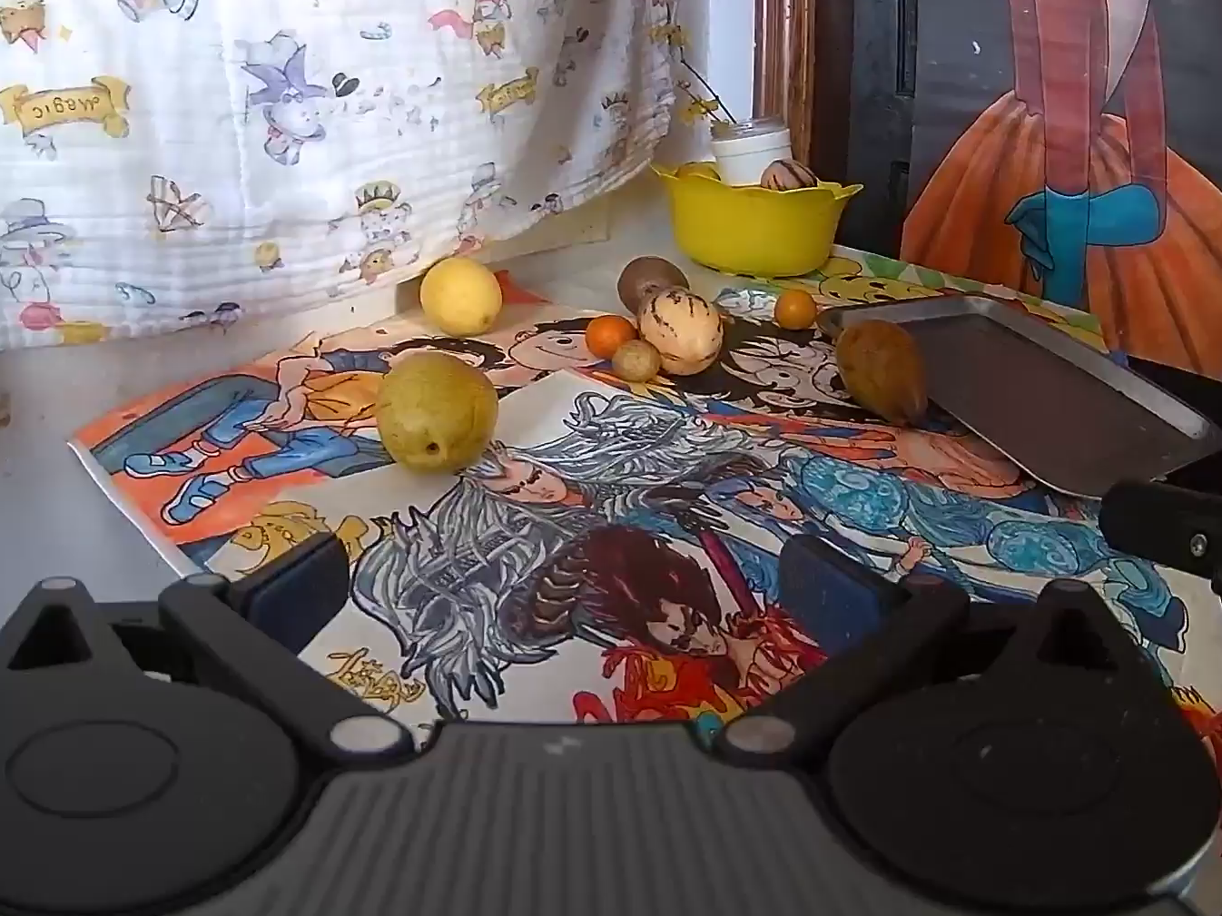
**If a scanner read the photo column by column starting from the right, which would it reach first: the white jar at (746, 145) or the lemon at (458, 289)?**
the white jar

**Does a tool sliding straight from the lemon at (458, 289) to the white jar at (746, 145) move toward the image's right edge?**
yes

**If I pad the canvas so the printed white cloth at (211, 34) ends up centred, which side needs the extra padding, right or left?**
left

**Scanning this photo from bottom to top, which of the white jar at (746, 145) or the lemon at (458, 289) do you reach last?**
the white jar

